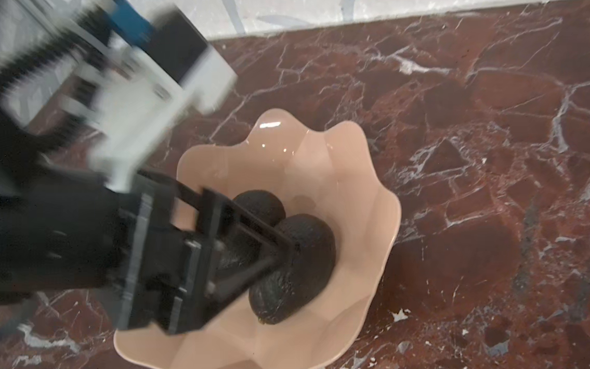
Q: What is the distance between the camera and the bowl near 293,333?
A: That's 28.3 cm.
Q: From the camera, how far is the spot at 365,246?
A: I'd estimate 28.7 cm.
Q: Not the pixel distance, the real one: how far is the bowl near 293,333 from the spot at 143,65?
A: Close to 20.5 cm.
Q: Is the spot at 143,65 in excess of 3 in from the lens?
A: yes
